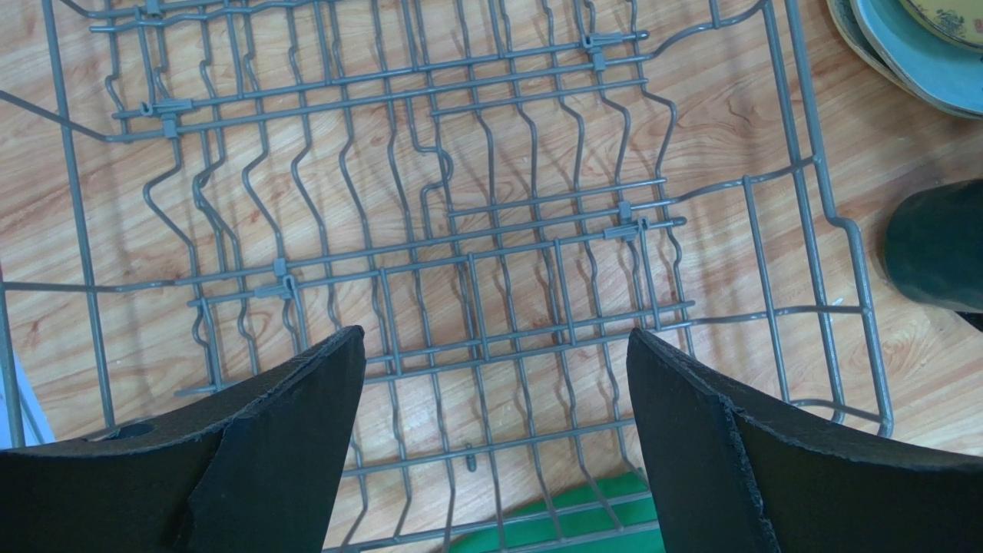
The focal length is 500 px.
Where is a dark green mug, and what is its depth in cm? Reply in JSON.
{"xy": [940, 247], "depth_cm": 30.1}
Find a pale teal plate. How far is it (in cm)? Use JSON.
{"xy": [912, 63], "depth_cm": 32.0}
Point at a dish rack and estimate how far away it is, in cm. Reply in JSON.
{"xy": [519, 230], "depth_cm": 34.0}
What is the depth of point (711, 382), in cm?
10.2
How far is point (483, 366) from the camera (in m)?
0.338
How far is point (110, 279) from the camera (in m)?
0.329
